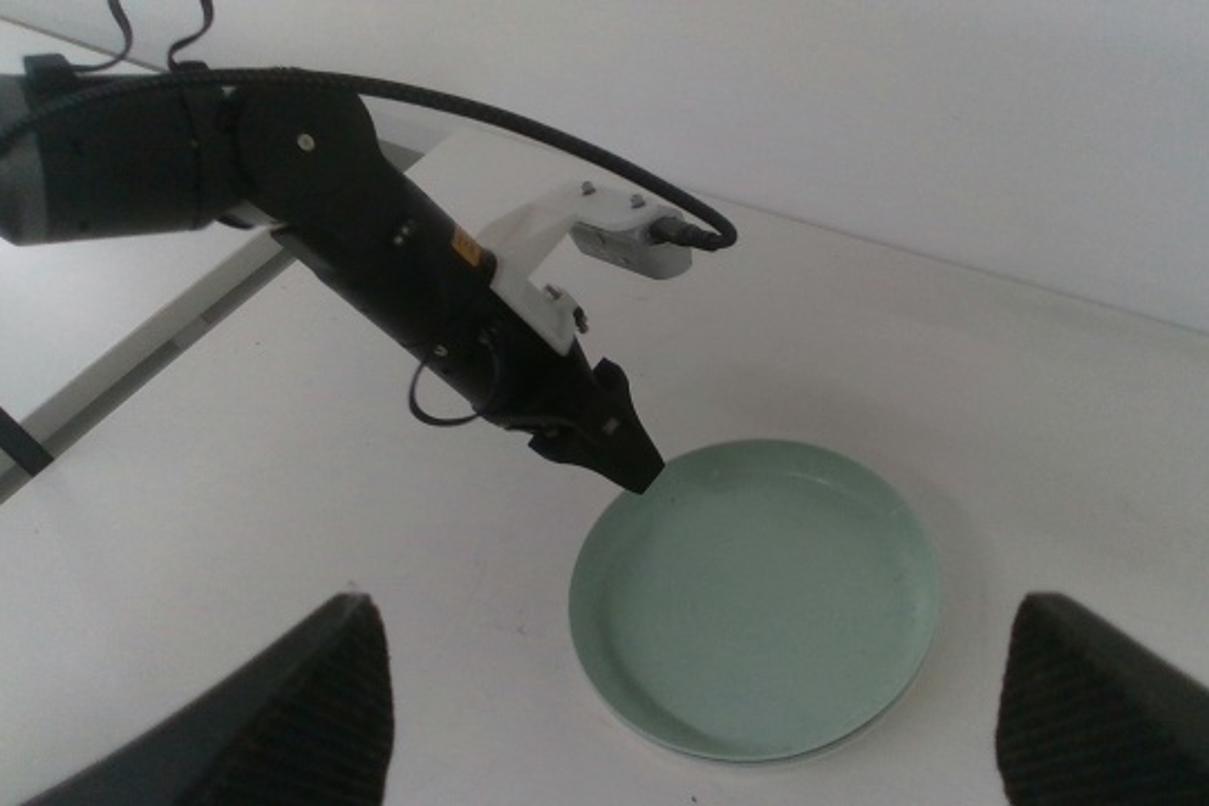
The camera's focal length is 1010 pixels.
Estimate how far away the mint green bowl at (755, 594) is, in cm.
52.2
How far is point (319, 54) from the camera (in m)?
0.963
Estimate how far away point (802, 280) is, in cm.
68.7
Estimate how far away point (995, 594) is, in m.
0.504
